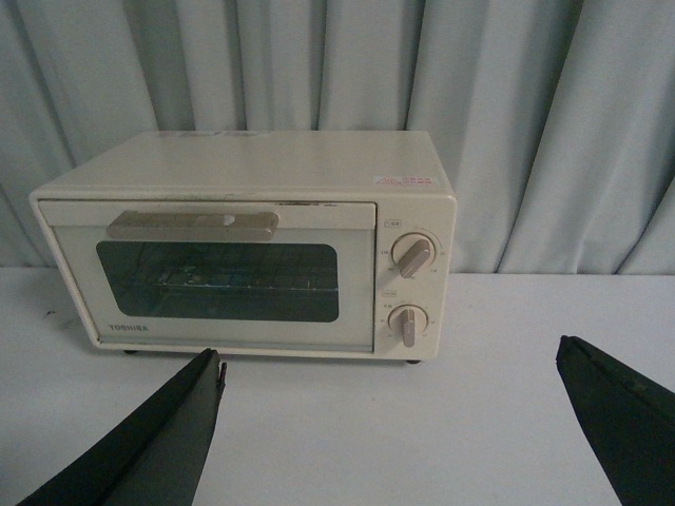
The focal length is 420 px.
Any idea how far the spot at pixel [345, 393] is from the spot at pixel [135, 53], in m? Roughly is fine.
About 0.43 metres apart.
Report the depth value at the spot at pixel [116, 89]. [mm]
478 millimetres, roughly.
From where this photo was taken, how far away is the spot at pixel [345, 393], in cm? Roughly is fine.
42 centimetres.
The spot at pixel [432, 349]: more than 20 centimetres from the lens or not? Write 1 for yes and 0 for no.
1
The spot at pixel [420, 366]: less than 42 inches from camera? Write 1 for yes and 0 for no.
1
